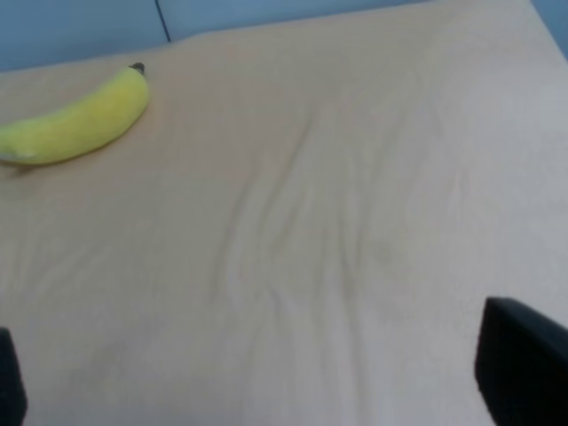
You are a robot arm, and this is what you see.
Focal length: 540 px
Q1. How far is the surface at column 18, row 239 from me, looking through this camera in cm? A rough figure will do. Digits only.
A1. 49

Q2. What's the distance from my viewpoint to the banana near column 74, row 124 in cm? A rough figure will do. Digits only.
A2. 51

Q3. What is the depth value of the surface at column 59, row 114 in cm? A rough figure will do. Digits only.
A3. 52

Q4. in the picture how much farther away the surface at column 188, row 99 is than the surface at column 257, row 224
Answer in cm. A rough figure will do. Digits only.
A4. 11

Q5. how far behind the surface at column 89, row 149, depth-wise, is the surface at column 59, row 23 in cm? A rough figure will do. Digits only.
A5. 9

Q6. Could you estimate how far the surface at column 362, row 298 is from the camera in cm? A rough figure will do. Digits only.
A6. 41

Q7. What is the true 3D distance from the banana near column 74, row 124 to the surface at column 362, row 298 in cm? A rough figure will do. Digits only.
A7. 31

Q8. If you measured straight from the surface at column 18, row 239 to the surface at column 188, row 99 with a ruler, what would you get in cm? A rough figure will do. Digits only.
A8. 22

